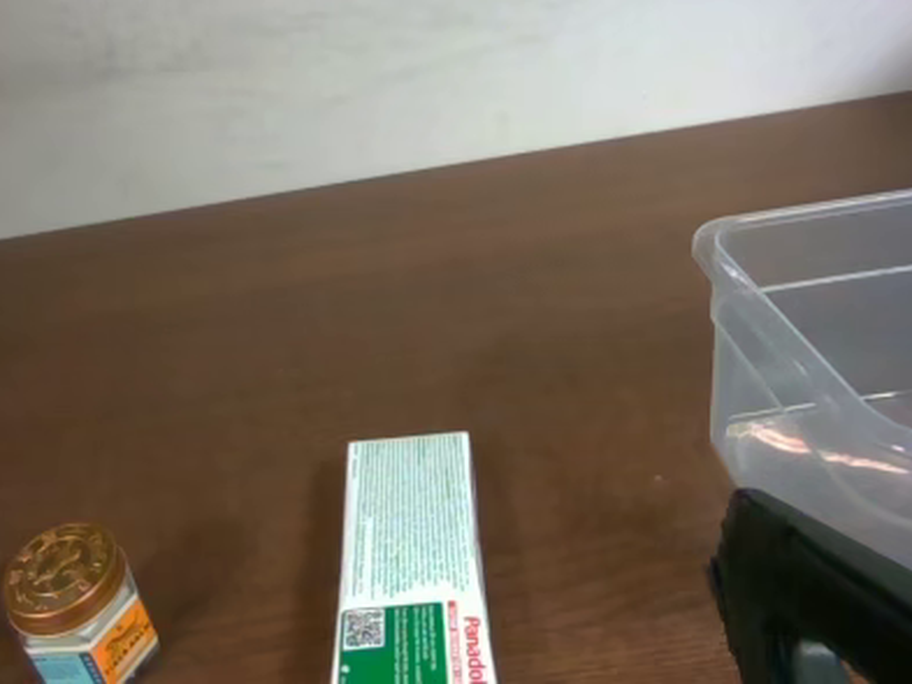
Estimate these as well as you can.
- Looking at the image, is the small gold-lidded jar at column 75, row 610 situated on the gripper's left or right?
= left
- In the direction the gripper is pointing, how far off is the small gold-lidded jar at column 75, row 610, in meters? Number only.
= 0.095
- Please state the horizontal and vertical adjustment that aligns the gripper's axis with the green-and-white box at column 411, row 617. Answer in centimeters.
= 1.7 right / 13.5 down
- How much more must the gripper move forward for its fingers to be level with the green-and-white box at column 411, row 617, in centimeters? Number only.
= 9.7
